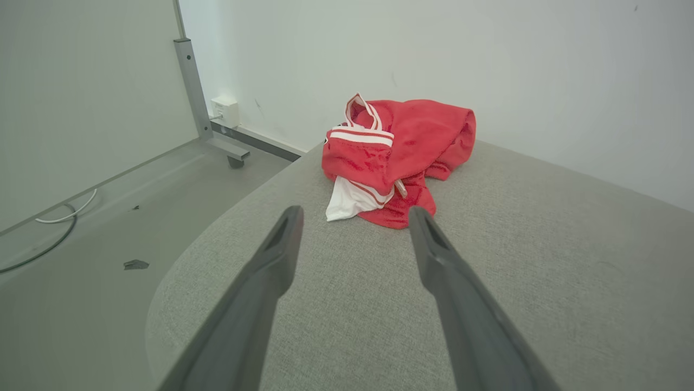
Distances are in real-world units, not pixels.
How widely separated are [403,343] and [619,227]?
0.300m

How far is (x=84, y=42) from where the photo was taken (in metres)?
0.550

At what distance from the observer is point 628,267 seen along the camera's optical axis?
0.806ft

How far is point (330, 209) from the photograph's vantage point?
0.283 metres

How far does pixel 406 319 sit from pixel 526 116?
565 mm

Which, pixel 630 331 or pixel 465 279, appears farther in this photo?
pixel 630 331

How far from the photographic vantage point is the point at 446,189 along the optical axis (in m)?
0.324

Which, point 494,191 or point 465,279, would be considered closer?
point 465,279

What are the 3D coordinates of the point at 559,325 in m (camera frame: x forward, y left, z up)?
(0.206, -0.174, -0.097)

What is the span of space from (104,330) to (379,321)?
23.32 inches

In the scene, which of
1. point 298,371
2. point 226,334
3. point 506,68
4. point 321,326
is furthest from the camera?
point 506,68

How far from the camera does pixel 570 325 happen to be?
0.673ft

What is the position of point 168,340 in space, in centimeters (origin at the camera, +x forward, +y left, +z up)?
(20.2, 13.9, -10.5)

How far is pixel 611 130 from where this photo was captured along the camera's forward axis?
1.636ft

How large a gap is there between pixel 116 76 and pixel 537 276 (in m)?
0.927

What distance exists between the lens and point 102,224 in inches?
27.47

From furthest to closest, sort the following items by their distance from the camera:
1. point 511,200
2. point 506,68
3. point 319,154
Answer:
point 506,68 > point 319,154 > point 511,200

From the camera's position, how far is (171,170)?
908mm

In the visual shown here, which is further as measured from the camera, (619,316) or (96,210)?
(96,210)

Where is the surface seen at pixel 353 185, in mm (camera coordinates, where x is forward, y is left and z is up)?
(274, -8, 22)

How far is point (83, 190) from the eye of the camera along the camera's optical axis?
657 mm

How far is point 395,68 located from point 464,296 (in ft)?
2.185

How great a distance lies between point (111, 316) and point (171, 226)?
262 mm
